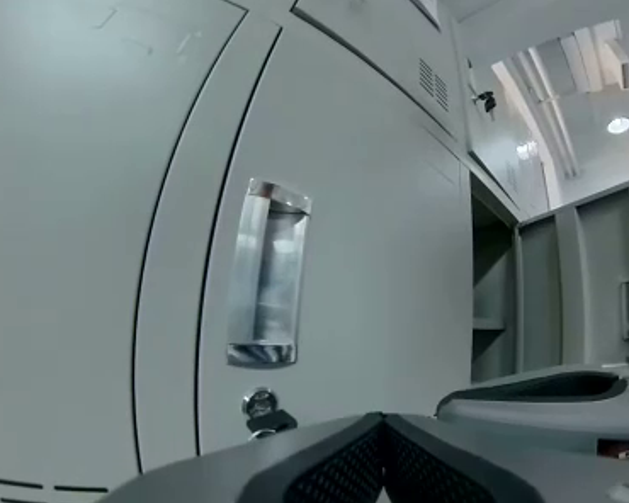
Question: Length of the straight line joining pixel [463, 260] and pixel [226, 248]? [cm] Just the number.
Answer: 26.0

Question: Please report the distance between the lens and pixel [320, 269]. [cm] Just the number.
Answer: 17.4

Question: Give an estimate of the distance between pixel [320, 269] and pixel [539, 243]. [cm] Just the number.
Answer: 47.5

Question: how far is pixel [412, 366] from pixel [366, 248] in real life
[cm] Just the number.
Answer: 11.4

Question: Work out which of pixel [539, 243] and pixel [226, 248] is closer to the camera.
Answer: pixel [226, 248]

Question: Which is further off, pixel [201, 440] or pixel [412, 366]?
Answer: pixel [412, 366]

